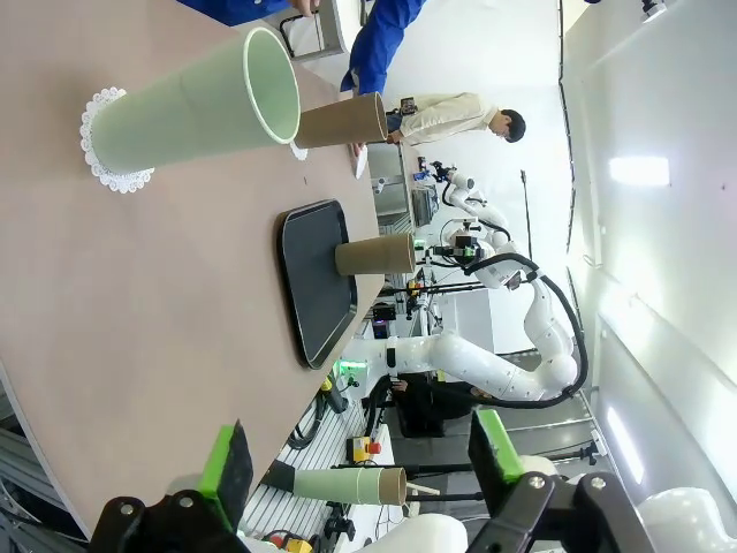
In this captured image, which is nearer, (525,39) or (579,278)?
(525,39)

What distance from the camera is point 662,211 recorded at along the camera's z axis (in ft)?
7.765

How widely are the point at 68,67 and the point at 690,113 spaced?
9.019 ft

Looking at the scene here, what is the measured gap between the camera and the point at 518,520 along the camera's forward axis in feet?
0.263

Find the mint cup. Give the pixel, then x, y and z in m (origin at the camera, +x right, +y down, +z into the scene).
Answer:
(190,110), at (-0.116, -0.113, 0.244)

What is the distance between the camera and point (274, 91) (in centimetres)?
30.5

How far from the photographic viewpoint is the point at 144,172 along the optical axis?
344 mm

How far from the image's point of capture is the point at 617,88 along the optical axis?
101.46 inches

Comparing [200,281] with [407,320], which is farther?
[407,320]

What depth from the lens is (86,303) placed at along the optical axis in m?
0.271

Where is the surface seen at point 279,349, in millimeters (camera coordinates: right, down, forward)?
(-124, 100, 586)

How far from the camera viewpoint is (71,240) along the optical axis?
0.260 metres

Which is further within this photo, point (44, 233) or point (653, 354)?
point (653, 354)

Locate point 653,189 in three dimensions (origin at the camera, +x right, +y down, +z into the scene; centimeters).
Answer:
(205.9, -64.8, 243.7)

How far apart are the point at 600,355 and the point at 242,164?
14.363ft

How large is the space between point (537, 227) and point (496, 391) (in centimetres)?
296.4

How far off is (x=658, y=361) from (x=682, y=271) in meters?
0.803

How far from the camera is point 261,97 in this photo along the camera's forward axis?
12.15 inches
